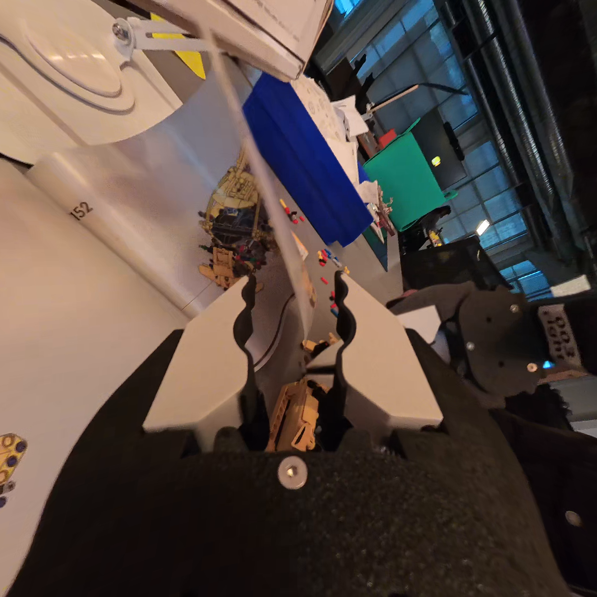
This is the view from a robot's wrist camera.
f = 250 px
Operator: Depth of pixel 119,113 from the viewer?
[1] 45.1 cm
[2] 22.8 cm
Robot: 2
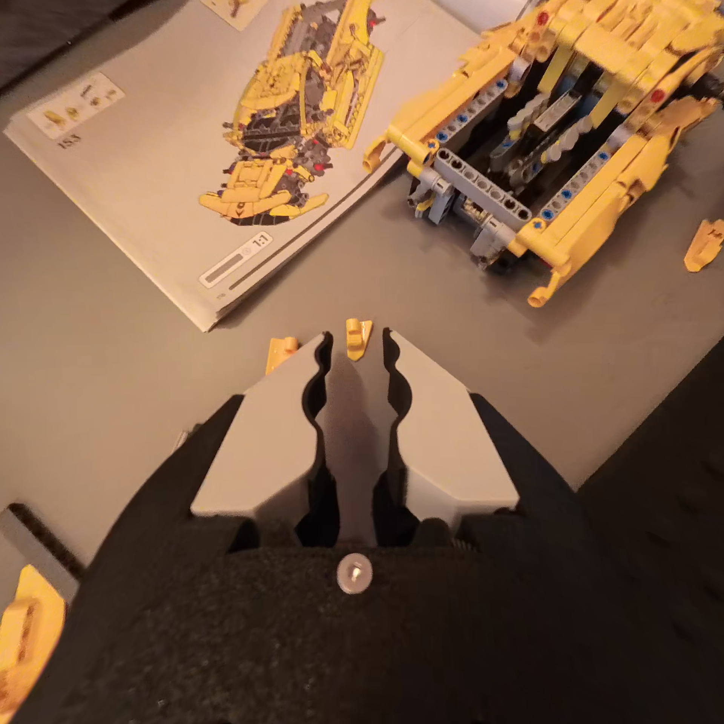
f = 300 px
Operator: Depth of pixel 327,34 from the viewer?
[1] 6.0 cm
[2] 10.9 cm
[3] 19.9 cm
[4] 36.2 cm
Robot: 3
